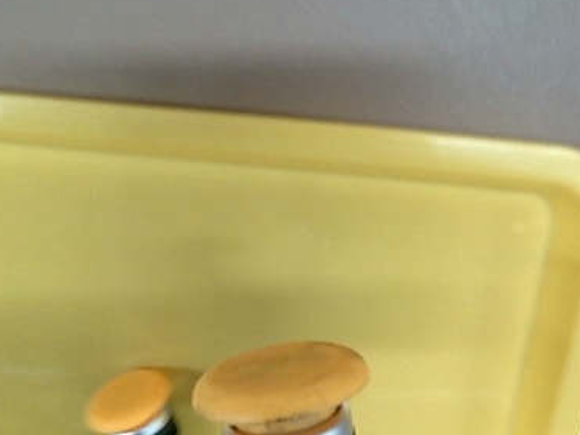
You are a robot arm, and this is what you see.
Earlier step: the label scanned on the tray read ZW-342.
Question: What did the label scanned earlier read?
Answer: The label read ZW-342.

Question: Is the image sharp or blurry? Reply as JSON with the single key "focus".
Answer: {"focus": "blurry"}

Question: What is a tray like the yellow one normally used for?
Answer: It is normally used for holding or carrying things.

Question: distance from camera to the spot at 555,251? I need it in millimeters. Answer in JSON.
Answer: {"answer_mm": 251}

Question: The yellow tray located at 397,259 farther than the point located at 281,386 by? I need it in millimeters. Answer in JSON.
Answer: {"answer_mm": 139}

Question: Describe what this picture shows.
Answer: A yellow tray with a raised rim lies on a grey surface, and two orange, rounded fingertips reach into view from the bottom edge.

